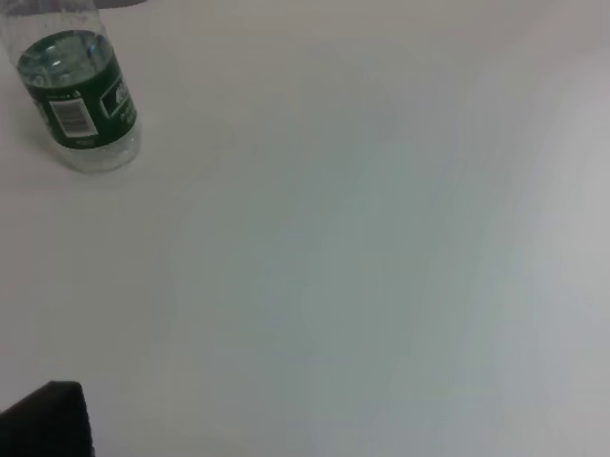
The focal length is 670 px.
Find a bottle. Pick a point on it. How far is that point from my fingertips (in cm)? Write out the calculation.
Where the fingertips would meet: pixel (381, 445), depth ≈ 12.0 cm
Bottle: pixel (56, 41), depth ≈ 38.4 cm
Forward = object depth - fingertip depth = 38.4 - 12.0 = 26.4 cm
Right of the fingertips ≈ -17.3 cm
Down from the fingertips ≈ -16.1 cm
Total distance = √(forward² + right² + down²) = √(26.4² + (-17.3)² + (-16.1)²) = 35.4 cm
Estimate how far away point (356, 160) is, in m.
0.45
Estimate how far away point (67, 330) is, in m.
0.37
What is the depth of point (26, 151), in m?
0.47
